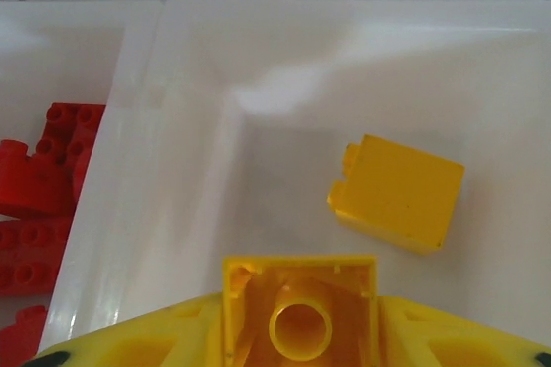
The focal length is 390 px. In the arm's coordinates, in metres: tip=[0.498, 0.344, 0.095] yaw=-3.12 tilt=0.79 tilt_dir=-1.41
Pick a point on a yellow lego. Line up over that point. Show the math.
Yellow lego: pixel (299, 330)
Spot straight below the gripper: (303, 315)
Gap right in the picture ≈ 0.000 m
Gap up in the picture ≈ -0.003 m
Picture right, in the arm's axes = (cos(yaw), sin(yaw)) = (cos(-3.12), sin(-3.12)) = (-1.000, -0.022)
Picture up, in the arm's axes = (-sin(yaw), cos(yaw)) = (0.022, -1.000)
Move = gap right × picture right + gap up × picture up = 0.000 × (-1.000, -0.022) + (-0.003) × (0.022, -1.000) = (0.000, 0.003) m
New position = tip + move = (0.498, 0.344) + (0.000, 0.003) = (0.498, 0.347) m
Distance to move = √(0.000² + 0.003²) = 0.003 m
Already lined up (within 0.02 m)? 0.003 < 0.02, so yes
